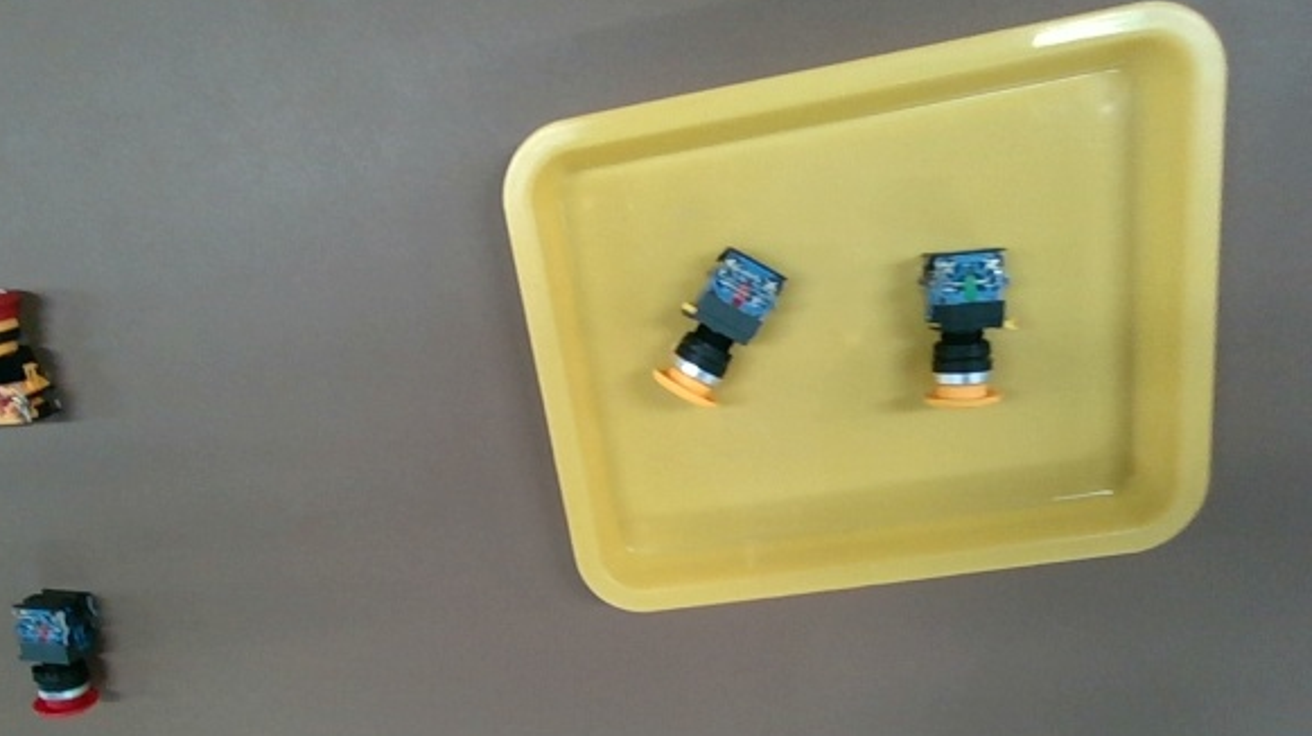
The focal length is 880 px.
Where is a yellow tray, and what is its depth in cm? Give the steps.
Location: (1057, 141)
Opposite edges: (542, 396), (1215, 261)
Span in the image = √((1215 − 542)² + (396 − 261)²) = 686 px
Physical span ≈ 33.5 cm
Depth = focal length × physical span ÷ span in the image = 880 × 33.5 ÷ 686 = 43.0 cm
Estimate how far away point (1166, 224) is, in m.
0.422
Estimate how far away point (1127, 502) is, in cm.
47.1
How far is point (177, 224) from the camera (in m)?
0.485
